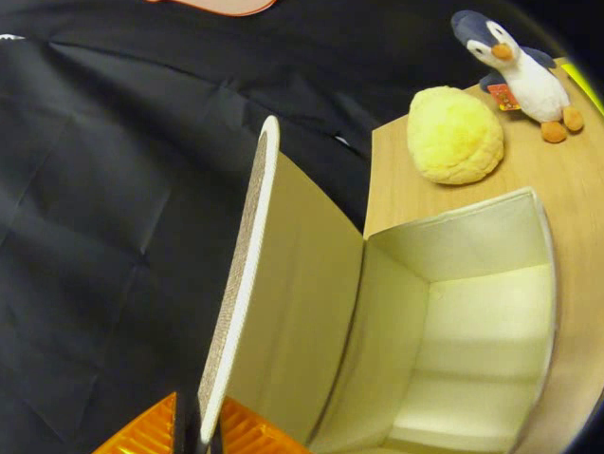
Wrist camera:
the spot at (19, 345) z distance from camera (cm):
43.1
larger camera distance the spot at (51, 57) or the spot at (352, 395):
spot at (51, 57)
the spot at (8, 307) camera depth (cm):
43.9
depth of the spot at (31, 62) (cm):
56.4
